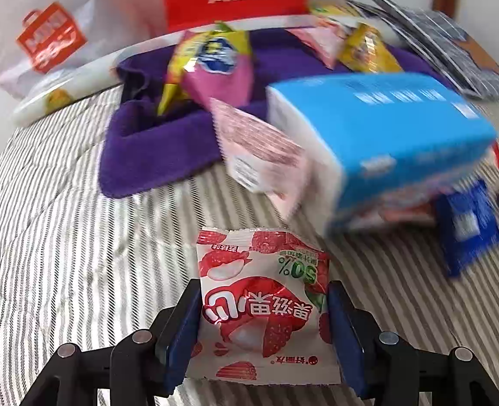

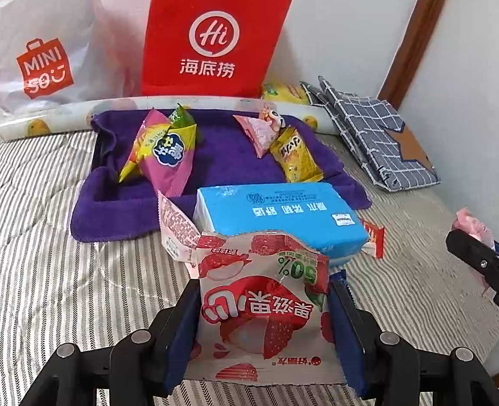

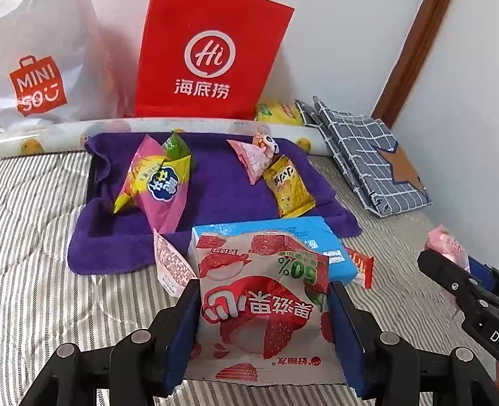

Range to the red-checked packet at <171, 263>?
around 21.8 cm
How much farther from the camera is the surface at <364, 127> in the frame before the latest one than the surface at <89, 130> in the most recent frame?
19.5 cm
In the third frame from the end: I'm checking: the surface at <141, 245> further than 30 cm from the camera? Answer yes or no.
no
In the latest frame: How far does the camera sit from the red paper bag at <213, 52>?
around 38.5 cm
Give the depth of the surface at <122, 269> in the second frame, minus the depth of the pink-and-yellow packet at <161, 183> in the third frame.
-4.5 cm
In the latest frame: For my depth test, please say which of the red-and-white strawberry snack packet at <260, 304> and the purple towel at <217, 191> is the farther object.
the purple towel
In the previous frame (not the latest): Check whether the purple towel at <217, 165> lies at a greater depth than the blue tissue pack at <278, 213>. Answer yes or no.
yes
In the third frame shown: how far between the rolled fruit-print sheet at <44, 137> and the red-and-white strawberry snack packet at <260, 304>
around 40.6 cm
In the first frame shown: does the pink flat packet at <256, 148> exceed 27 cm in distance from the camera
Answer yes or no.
no
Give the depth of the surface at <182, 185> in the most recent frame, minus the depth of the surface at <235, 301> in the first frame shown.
19.1 cm
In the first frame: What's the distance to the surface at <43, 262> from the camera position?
around 14.7 cm
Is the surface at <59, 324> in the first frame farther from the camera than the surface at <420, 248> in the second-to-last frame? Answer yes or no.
no
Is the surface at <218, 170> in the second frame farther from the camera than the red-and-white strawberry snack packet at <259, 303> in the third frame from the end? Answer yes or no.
yes
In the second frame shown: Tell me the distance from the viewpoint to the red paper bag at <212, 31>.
around 37.4 cm
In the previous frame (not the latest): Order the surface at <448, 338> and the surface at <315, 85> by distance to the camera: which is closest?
the surface at <448, 338>
